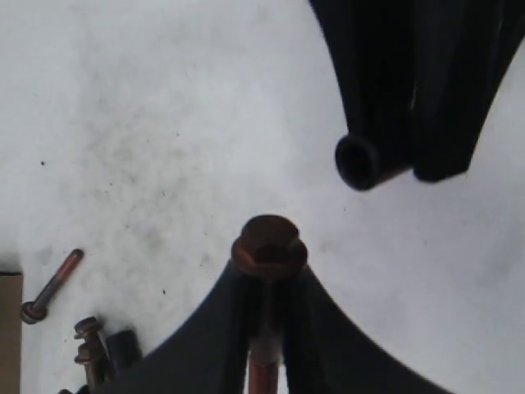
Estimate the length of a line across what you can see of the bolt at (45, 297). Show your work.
Real size ≈ 6.6 cm
Edges: (24, 321), (81, 260)
Size in pixels = √((81 − 24)² + (321 − 260)²) = 83 px
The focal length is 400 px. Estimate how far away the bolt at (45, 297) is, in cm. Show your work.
Distance = focal length × real size / size in pixels = 400 × 6.6 / 83 = 31.8 cm
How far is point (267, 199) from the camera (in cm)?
25.5
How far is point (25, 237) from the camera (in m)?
0.364
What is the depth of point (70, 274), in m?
0.330
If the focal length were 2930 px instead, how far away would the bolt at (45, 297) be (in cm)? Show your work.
Distance = focal length × real size / size in pixels = 2930 × 6.6 / 83 = 233.0 cm
